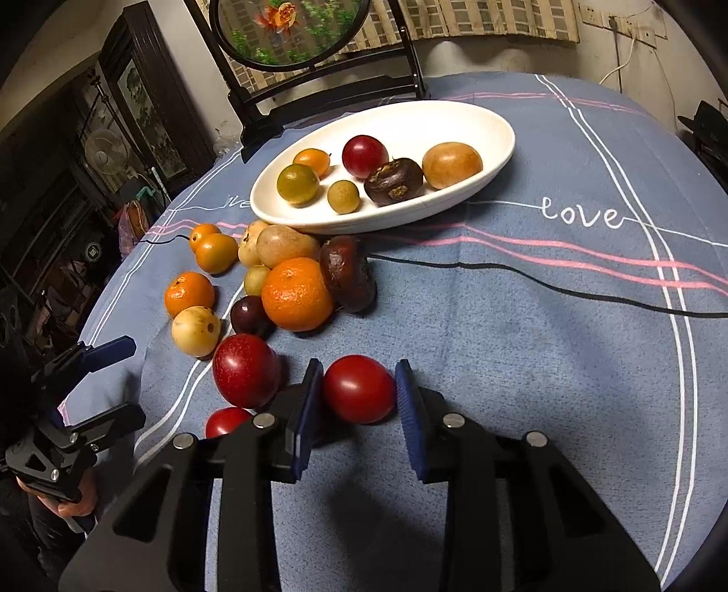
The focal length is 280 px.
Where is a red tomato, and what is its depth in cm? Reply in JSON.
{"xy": [359, 389], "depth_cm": 10.9}
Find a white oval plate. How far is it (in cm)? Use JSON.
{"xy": [432, 122], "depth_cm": 26.8}
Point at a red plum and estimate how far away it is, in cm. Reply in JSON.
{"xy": [245, 370], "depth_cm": 12.7}
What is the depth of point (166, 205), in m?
1.55
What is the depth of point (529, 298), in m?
0.12
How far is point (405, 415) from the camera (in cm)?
9.2
